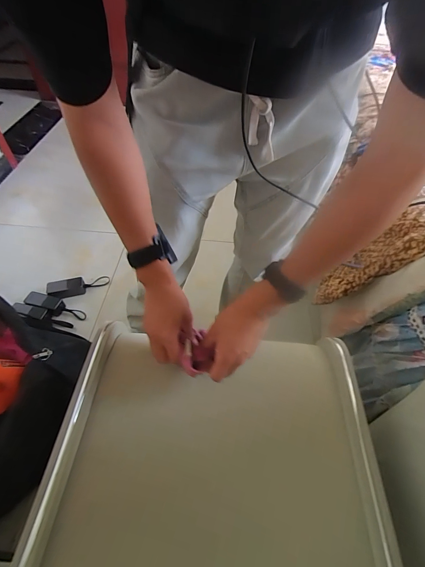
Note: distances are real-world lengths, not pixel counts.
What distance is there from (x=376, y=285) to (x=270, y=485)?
1.489ft

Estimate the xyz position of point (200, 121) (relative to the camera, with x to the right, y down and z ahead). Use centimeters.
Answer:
(-1.8, -23.9, 42.0)

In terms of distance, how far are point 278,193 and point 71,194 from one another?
5.066ft

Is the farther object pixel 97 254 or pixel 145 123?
pixel 97 254

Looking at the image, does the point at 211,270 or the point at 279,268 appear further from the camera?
the point at 211,270

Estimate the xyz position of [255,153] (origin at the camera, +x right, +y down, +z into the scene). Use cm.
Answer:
(6.7, -20.2, 44.3)

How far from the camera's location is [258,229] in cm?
57.5

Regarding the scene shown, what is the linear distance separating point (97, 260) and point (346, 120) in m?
1.01

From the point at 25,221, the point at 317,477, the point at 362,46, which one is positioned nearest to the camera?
the point at 362,46

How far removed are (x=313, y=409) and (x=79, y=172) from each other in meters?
1.78

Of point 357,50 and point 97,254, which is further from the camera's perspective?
point 97,254

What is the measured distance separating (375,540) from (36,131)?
2290 mm

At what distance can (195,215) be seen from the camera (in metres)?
0.54

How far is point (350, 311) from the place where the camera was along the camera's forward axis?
0.65 m

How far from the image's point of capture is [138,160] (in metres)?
0.37

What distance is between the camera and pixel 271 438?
22.56 inches

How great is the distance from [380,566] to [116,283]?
103.3 cm

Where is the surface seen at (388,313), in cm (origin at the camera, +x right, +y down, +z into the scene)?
(36.9, 6.3, 59.7)

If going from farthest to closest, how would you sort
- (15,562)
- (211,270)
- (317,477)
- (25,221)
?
(25,221)
(211,270)
(317,477)
(15,562)

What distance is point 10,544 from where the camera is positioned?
0.68 m

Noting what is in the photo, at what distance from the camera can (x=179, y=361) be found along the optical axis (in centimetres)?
40.5

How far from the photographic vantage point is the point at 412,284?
0.56 m

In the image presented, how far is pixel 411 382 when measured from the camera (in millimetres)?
518
